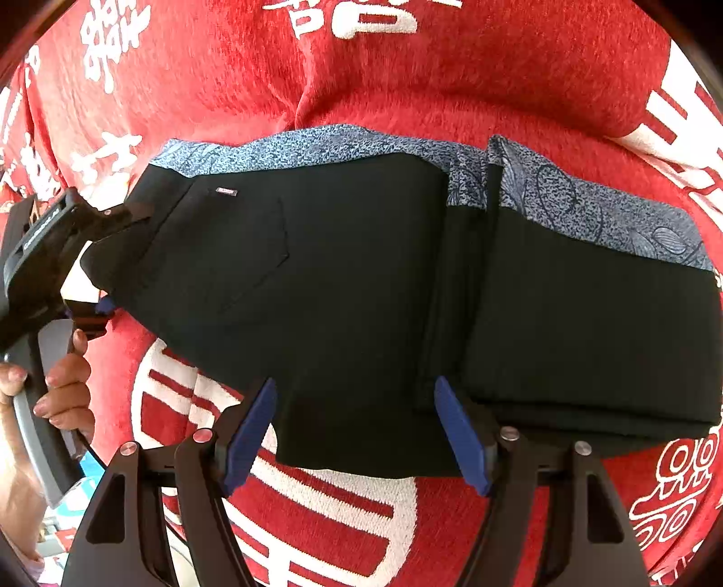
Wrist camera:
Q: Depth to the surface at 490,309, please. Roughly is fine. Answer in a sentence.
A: In camera coordinates, the surface at 490,309 has a depth of 117 millimetres.
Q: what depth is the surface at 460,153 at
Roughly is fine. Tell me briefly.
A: The surface at 460,153 is at a depth of 149 millimetres.
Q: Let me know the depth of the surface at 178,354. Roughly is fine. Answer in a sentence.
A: The image puts the surface at 178,354 at a depth of 178 millimetres.
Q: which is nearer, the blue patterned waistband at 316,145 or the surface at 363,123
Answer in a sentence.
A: From the camera's viewpoint, the closer of the blue patterned waistband at 316,145 and the surface at 363,123 is the blue patterned waistband at 316,145.
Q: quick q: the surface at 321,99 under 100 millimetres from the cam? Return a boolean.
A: False
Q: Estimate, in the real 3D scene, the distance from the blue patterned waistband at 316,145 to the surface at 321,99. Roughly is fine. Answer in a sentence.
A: The blue patterned waistband at 316,145 and the surface at 321,99 are 96 millimetres apart.
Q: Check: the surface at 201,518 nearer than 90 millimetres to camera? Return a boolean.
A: True
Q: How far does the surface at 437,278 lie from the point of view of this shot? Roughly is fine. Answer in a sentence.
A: The distance from the camera to the surface at 437,278 is 137 millimetres.
